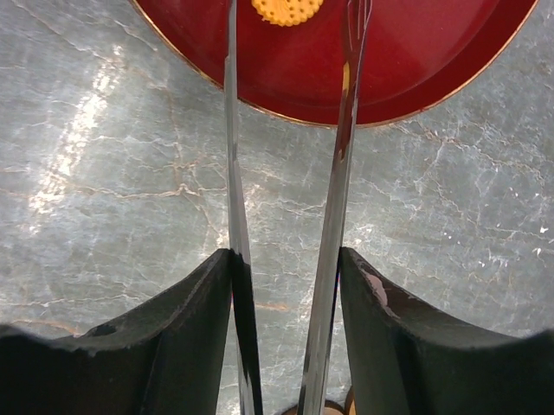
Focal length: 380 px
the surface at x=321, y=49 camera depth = 24.2 cm
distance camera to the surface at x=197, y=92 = 23.5 cm
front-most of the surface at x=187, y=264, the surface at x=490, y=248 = the surface at x=187, y=264
